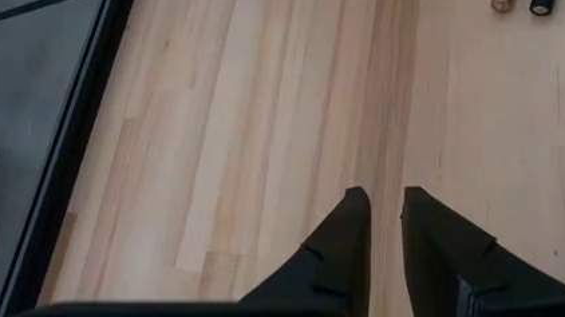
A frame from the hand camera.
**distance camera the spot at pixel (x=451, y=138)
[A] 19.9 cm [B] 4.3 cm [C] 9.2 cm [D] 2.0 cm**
A

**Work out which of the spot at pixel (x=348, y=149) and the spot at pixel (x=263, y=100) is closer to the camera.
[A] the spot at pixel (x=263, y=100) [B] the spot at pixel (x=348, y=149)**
B

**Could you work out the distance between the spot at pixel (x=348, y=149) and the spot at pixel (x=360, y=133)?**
1.1 cm

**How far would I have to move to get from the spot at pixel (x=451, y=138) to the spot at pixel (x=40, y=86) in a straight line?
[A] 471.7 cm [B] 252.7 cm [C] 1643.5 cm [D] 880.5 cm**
B

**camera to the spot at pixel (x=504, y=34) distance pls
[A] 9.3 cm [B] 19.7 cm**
B

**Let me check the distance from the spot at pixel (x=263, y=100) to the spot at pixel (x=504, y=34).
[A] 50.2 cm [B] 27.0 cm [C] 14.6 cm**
C

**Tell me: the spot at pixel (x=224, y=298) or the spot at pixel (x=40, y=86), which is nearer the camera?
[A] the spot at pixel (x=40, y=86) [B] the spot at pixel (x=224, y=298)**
B

